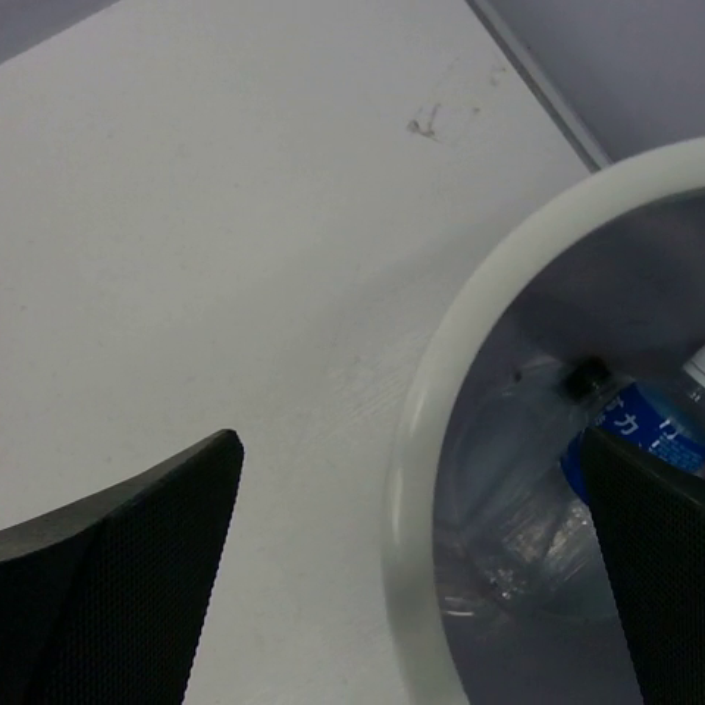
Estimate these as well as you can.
Operator: Please estimate the fingertips' distance from the bottle near (666, 419). [mm] Answer in JSON.
Robot: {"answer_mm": 227}
